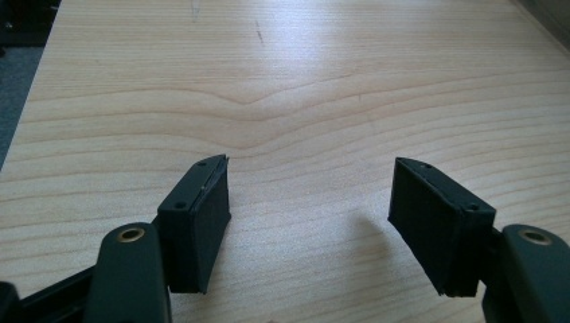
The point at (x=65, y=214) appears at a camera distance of 10 centimetres.
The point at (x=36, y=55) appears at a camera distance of 102 centimetres.
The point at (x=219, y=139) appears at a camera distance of 12 centimetres.
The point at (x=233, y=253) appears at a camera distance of 10 centimetres.
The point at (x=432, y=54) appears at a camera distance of 17 centimetres.
